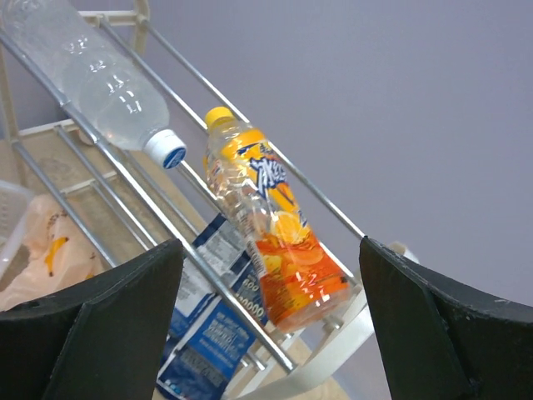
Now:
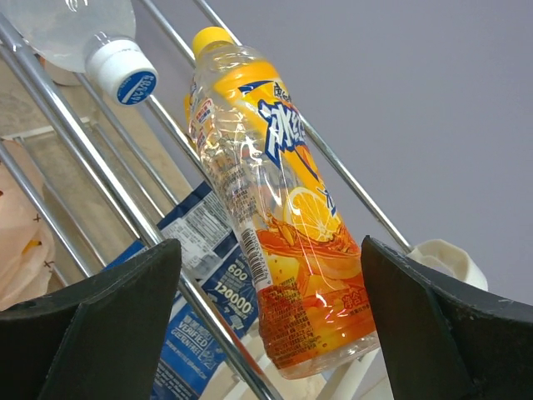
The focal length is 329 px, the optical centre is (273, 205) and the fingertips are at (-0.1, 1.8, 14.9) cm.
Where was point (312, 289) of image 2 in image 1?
[289, 272]
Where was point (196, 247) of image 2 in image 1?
[215, 268]
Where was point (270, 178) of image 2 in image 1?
[262, 207]
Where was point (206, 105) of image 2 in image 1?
[217, 164]
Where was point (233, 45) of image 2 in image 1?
[233, 121]
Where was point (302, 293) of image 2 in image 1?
[284, 275]
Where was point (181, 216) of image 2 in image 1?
[202, 244]
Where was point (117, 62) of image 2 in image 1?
[163, 145]
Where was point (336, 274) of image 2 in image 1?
[304, 262]
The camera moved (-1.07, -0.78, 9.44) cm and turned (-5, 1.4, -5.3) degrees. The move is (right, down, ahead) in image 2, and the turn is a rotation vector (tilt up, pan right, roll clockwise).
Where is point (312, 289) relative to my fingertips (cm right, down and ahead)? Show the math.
Match in image 1: (289, 272)
Lens distortion: small
Without the rotation = (289, 272) rotated by (5, -1.4, 5.3) degrees = (276, 243)
Parallax in y = 243 - 289 = -46 px
Pixels from centre = 243 - 205 = 38 px
Depth = (focal length * move down - pixels from centre * move ahead) / parallax = (329 * (-0.78) - 38 * 9.44) / (-46) = (-256.62 - 358.72) / (-46) = -615.34 / (-46) = 13.4 cm
Right of the camera = (x - centre x) * depth / focal length = (312 - 273) * 13.4 / 329 = 1.6 cm
Down from the camera = (y - centre y) * depth / focal length = (289 - 205) * 13.4 / 329 = 3.4 cm
Offset = (right, down, depth) - fingertips = (1.6, 3.4, 13.4) - (-0.1, 1.8, 14.9) = (1.7, 1.6, -1.5) cm
Would the fingertips close on that exact spot? yes
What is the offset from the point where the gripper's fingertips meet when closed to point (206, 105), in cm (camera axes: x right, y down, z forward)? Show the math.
Match in image 1: (217, 164)
Lens distortion: small
Without the rotation = (217, 164) rotated by (5, -1.4, 5.3) degrees = (213, 129)
Parallax in y = 129 - 105 = 24 px
Pixels from centre = 129 - 205 = -76 px
Depth = (focal length * move down - pixels from centre * move ahead) / parallax = (329 * (-0.78) - (-76) * 9.44) / 24 = (-256.62 - (-717.44)) / 24 = 460.82 / 24 = 19.2 cm
Right of the camera = (x - centre x) * depth / focal length = (206 - 273) * 19.2 / 329 = -3.9 cm
Down from the camera = (y - centre y) * depth / focal length = (105 - 205) * 19.2 / 329 = -5.8 cm
Offset = (right, down, depth) - fingertips = (-3.9, -5.8, 19.2) - (-0.1, 1.8, 14.9) = (-3.8, -7.6, 4.3) cm
Would the fingertips close on that exact spot? no
